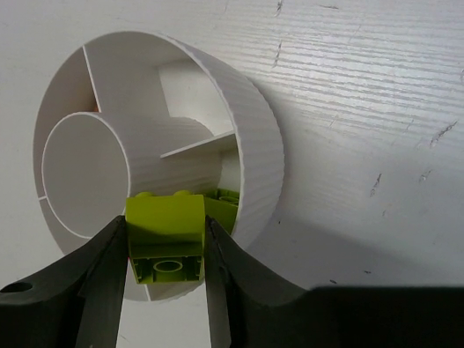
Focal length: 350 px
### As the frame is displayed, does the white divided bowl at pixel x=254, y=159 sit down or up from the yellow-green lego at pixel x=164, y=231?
Up.

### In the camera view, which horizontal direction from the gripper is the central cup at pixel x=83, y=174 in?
Left.

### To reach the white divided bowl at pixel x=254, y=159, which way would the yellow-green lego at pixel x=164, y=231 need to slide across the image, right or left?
Right.

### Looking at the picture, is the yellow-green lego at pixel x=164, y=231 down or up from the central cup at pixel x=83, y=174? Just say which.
Down.

